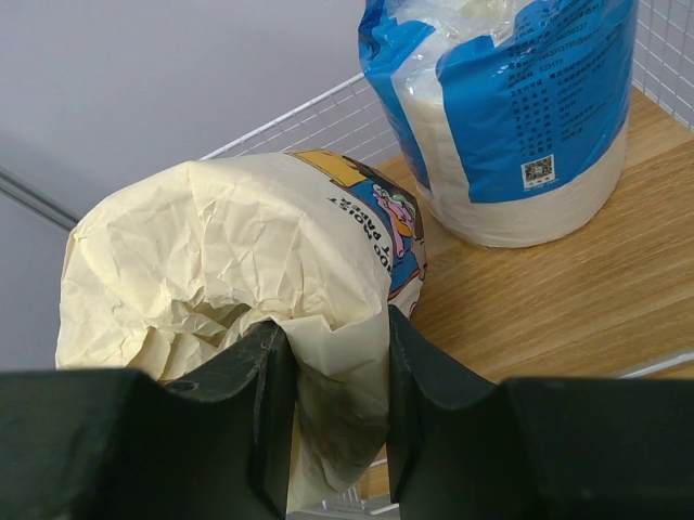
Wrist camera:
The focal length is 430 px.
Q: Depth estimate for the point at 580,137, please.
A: 16.5 centimetres.
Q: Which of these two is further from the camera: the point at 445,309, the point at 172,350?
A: The point at 445,309.
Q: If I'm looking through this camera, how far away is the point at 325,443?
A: 11.9 centimetres.
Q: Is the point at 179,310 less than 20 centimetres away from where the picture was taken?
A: Yes.
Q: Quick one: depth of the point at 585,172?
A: 18.3 centimetres.
